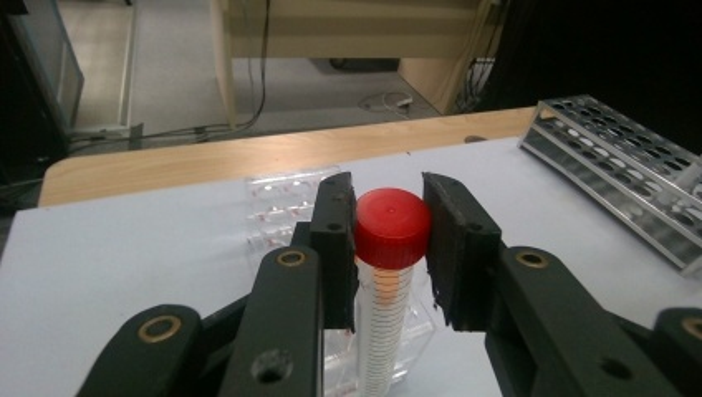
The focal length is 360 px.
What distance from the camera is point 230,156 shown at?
1.440ft

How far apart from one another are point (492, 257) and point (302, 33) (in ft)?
4.979

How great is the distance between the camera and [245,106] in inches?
70.06

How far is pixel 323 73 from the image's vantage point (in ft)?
7.289

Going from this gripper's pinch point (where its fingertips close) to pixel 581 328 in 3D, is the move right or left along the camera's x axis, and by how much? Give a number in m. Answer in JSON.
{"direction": "right", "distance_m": 0.025}

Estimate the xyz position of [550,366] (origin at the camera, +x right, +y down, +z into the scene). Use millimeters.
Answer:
(29, 25, 52)

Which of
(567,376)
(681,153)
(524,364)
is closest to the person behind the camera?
(567,376)

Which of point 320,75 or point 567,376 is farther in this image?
point 320,75

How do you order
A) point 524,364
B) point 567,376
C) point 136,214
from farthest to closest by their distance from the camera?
1. point 136,214
2. point 524,364
3. point 567,376

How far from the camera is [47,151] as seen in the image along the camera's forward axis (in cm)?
120.3

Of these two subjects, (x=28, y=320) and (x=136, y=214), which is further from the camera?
(x=136, y=214)

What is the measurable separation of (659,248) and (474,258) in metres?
0.431

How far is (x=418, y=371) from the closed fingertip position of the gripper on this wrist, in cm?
19.4

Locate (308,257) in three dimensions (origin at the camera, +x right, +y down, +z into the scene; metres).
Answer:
(-0.008, 0.012, 0.072)

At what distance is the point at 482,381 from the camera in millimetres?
259

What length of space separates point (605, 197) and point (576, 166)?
5.5 cm

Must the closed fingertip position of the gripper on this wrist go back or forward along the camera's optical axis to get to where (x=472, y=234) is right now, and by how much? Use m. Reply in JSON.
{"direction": "back", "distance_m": 0.035}

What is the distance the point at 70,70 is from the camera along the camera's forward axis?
1446 millimetres

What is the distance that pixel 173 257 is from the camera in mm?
298

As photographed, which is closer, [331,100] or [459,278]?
[459,278]

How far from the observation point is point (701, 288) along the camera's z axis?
36.1 centimetres

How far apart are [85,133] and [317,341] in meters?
1.790

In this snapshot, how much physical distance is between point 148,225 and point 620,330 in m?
0.345

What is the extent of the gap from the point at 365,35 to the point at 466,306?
162.9 centimetres

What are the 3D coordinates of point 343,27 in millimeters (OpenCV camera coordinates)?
(-29, -707, 1477)

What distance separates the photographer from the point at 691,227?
1.185ft

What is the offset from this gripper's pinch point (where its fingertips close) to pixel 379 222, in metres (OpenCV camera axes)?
(-0.002, 0.005, -0.013)
